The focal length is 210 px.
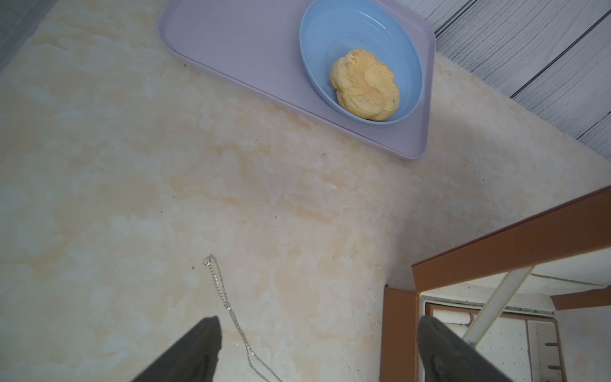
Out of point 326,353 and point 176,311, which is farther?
point 326,353

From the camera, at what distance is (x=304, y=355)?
0.759 ft

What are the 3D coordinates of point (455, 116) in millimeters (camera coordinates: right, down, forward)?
(254, -143, 381)

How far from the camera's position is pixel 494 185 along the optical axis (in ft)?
1.25

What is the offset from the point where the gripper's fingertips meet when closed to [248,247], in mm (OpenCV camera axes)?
(-70, -4, 139)

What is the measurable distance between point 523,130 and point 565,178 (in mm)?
138

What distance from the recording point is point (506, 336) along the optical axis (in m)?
0.26

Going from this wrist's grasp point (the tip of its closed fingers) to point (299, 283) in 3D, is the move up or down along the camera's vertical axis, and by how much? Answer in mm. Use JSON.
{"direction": "down", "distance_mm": 37}

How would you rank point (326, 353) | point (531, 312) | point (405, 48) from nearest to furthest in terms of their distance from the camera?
point (326, 353)
point (531, 312)
point (405, 48)

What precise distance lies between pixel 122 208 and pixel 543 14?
24.96 inches

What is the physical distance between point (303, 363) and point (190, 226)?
0.592 ft

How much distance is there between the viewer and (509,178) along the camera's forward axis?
396 millimetres

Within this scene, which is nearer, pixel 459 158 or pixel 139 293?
pixel 139 293

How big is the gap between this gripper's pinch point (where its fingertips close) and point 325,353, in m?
0.18

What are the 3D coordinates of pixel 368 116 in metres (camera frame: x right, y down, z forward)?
(0.074, -0.104, 0.278)

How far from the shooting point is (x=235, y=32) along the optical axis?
273 mm

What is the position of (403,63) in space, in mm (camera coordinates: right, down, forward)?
(147, -211, 347)

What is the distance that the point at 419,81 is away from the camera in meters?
0.34

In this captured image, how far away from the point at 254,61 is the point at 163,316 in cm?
28.7

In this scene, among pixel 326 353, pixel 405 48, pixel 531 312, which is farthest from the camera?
pixel 405 48

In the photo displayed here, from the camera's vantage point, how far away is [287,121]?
0.28 metres

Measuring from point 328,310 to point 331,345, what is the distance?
34 millimetres

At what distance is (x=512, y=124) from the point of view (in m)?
0.43

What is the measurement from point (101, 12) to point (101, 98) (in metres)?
0.10

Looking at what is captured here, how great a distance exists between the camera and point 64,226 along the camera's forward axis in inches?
7.47

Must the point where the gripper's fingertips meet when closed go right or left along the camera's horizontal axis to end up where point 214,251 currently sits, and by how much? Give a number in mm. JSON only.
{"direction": "left", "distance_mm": 102}

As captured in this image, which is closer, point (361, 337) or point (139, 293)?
point (139, 293)
